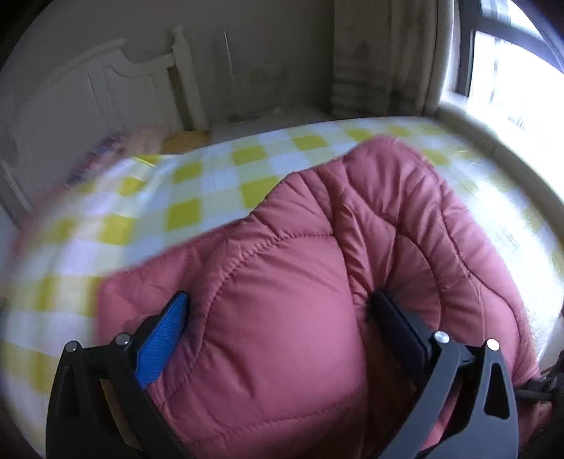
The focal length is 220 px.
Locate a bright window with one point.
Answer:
(511, 81)

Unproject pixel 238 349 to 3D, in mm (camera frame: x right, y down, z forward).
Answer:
(-19, 51, 84)

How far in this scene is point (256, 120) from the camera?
0.921 metres

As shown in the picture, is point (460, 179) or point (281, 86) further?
point (281, 86)

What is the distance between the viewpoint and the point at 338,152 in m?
0.344

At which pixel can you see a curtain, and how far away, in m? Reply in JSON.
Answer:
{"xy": [381, 60], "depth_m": 0.575}

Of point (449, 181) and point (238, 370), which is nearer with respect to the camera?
point (238, 370)

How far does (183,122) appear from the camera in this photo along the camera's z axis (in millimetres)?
928

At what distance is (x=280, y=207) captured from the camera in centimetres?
13.6

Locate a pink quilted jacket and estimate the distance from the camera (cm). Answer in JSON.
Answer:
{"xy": [388, 212], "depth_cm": 13.5}

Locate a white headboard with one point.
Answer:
(88, 92)

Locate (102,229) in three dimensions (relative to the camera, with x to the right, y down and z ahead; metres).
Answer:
(-0.268, -0.003, 0.245)

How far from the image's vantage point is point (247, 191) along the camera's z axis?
0.293 metres

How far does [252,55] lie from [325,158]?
906mm

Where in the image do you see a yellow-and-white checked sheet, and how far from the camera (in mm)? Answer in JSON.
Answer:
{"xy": [212, 177], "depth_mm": 331}

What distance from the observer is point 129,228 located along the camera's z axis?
273mm

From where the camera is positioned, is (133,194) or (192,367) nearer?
(192,367)

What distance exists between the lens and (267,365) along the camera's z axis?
8.1 centimetres

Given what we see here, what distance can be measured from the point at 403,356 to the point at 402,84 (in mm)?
848

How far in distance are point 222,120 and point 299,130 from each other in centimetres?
76.3

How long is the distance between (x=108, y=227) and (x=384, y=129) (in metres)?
0.561

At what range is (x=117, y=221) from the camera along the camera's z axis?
268 millimetres
